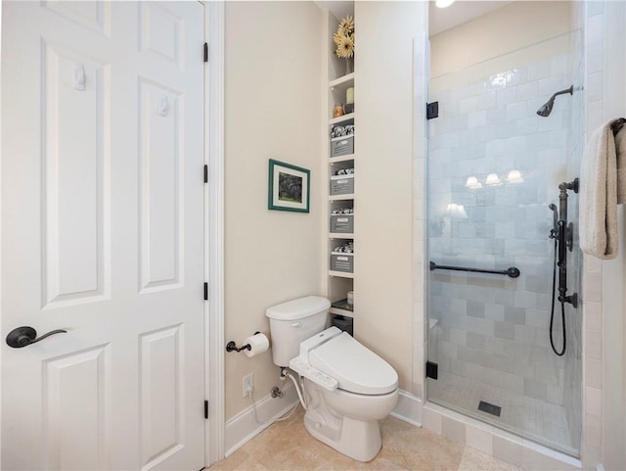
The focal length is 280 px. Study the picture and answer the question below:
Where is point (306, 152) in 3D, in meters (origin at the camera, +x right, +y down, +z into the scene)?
(-0.05, -0.59, 2.02)

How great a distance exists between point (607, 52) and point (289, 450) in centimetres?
241

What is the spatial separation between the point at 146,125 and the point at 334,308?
1641 mm

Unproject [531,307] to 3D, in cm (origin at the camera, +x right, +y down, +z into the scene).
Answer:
(128, 42, 166)

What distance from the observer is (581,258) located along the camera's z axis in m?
1.32

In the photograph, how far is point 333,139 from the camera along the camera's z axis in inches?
84.5

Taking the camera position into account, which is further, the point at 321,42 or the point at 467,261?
the point at 321,42

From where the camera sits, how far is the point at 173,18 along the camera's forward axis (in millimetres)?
1275

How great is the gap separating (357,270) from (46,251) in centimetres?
161

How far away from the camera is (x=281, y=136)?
181cm

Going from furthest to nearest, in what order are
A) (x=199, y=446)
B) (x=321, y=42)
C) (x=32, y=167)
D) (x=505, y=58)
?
(x=321, y=42), (x=505, y=58), (x=199, y=446), (x=32, y=167)

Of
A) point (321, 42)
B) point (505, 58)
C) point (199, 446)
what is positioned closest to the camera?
point (199, 446)

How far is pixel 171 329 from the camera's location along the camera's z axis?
4.19 ft

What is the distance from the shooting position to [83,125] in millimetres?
1017

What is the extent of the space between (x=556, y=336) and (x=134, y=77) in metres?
2.44

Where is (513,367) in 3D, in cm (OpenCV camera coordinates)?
(119, 78, 167)

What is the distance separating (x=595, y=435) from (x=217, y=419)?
1742 millimetres

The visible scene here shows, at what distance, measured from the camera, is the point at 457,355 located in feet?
5.95

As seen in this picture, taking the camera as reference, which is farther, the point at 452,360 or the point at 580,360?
the point at 452,360

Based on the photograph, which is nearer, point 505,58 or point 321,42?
point 505,58

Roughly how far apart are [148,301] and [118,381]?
0.32 meters

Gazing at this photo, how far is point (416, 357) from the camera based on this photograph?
1.76m

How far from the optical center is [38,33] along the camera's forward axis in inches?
36.4
